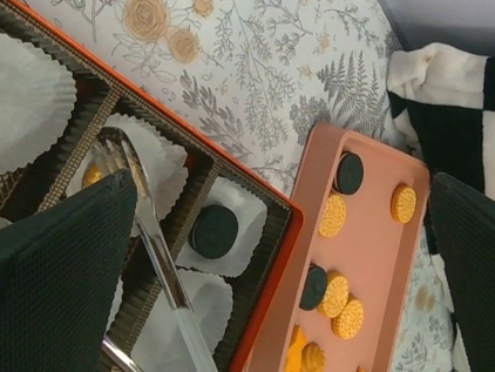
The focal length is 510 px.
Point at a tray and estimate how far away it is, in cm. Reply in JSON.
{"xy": [27, 194], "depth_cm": 30.6}
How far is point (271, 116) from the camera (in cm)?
49.7
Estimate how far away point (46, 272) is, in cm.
9.3
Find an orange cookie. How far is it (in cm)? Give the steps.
Location: (331, 305)
Edges: (328, 316), (341, 275)
Apparent span = sqrt((341 - 328)^2 + (316 - 275)^2) = 43 px
True span: about 4.6 cm
Depth = focal length * true span / apparent span = 510 * 4.6 / 43 = 54.6 cm
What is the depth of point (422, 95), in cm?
62.9
